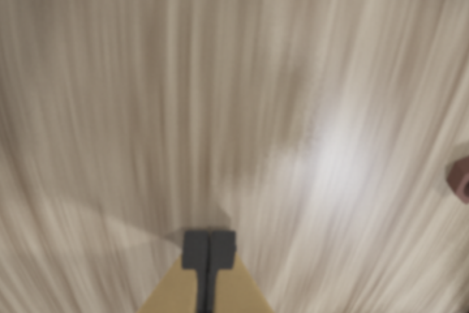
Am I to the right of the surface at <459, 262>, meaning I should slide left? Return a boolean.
false

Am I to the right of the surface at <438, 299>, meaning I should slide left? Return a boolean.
false

